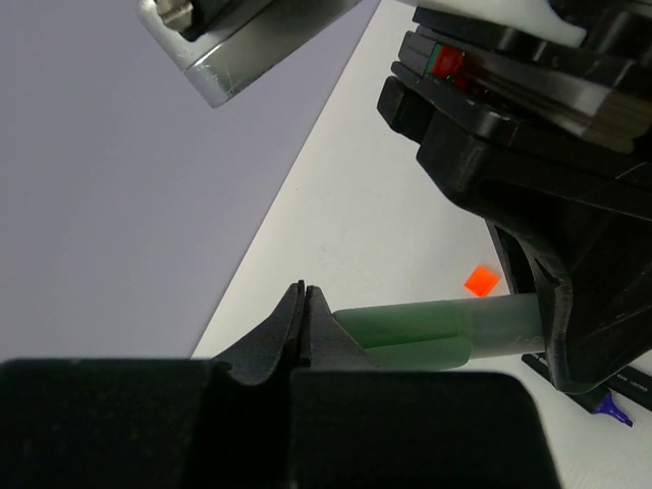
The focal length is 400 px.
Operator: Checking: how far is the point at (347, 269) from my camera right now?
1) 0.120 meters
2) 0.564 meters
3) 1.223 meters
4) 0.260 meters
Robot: 2
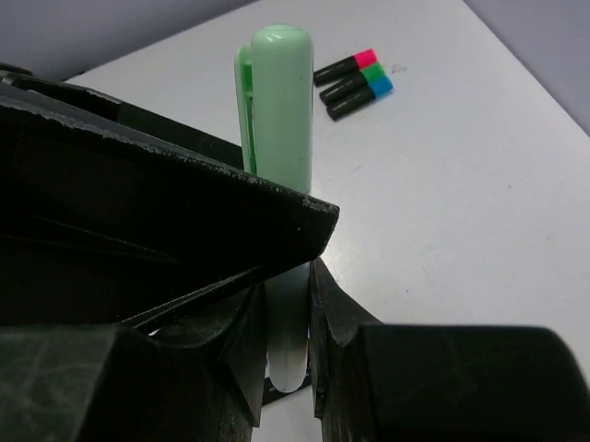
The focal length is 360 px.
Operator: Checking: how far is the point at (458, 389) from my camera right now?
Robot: 0.031 meters
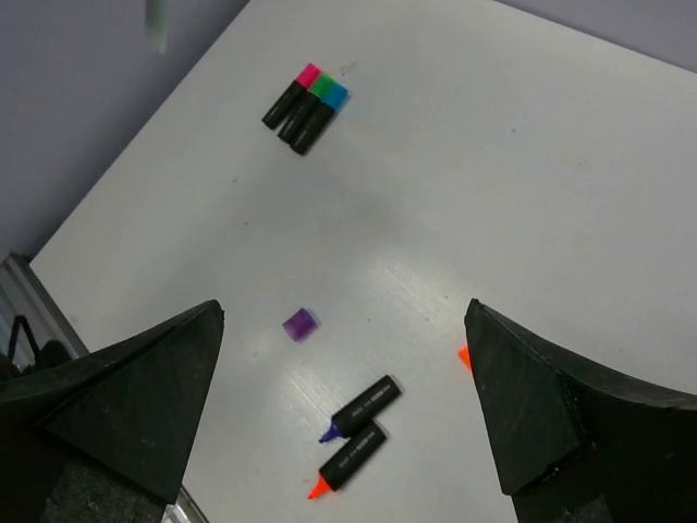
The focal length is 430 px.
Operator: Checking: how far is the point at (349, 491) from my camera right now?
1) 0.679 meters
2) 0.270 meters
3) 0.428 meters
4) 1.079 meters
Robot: 3
